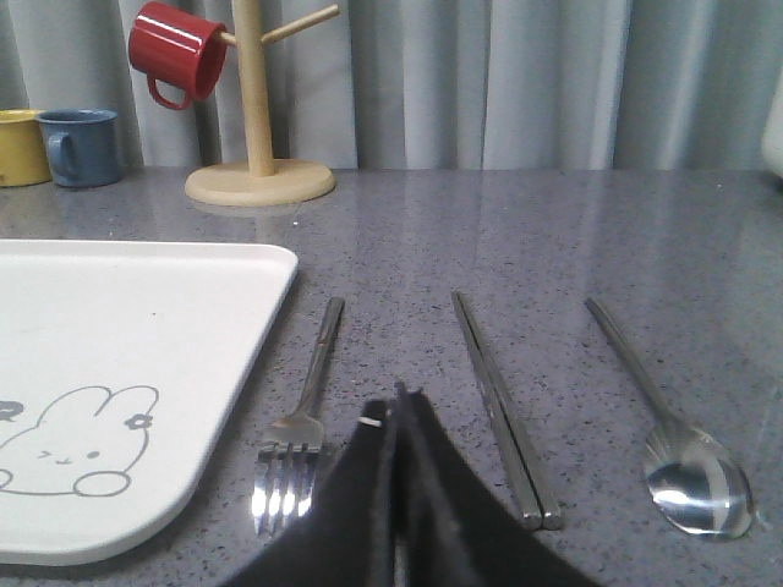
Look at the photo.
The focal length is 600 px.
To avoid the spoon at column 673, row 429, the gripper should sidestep left.
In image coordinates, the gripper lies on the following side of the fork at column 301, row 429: right.
